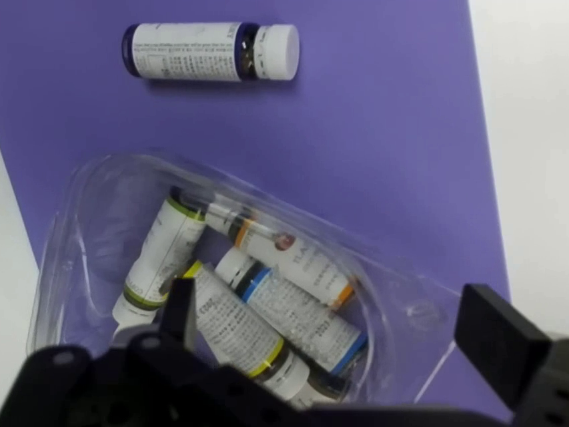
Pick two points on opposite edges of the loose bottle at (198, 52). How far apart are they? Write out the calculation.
Actual size ~ 8.0 cm
Opposite edges: (122, 52), (299, 52)
Size in the image = 299 - 122 = 177 px
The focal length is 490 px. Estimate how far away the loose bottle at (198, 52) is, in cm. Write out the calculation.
Depth = focal length * actual size / size in the image = 490 * 8.0 / 177 = 22.1 cm
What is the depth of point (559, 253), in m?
0.200
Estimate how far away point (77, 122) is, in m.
0.272
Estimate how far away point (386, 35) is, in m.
0.203
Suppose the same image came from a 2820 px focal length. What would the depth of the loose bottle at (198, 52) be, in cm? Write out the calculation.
Depth = focal length * actual size / size in the image = 2820 * 8.0 / 177 = 127.5 cm
